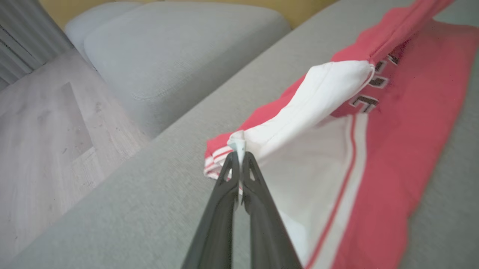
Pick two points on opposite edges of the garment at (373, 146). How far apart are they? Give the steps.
True size ≈ 14.5 cm
Opposite edges: (315, 66), (416, 205)
Apparent size = √((416 - 315)² + (205 - 66)²) = 172 px
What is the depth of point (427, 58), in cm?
22.0
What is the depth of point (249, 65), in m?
0.34
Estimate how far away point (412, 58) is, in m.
0.22
